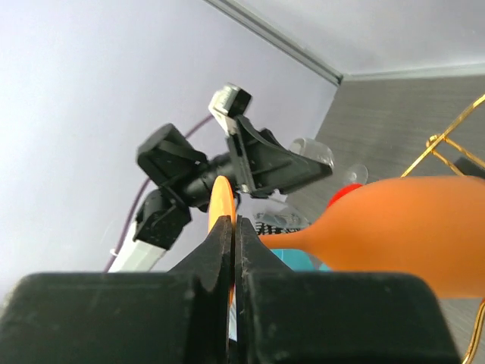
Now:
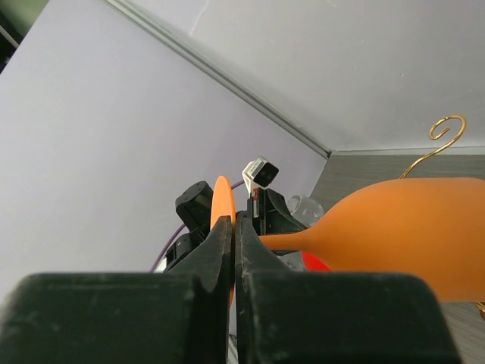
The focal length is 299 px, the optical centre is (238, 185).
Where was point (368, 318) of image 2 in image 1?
on the gripper
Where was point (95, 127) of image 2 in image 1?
[49, 69]
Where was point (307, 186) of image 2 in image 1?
[314, 121]
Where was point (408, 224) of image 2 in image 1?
moved
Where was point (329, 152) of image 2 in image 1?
[340, 78]
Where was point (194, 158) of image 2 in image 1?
[177, 99]
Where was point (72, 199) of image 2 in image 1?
[40, 159]
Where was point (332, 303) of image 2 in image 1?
on the gripper
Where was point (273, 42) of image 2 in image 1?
out of view
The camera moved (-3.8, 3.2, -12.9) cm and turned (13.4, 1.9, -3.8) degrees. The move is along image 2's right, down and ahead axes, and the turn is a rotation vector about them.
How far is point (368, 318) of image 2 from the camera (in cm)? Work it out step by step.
Same point in image 1: it moves with the camera, so can't triangulate
Estimated depth ≈ 3.1 cm
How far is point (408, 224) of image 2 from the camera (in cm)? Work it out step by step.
Same point in image 1: it moved, so can't triangulate
Estimated depth ≈ 15.6 cm
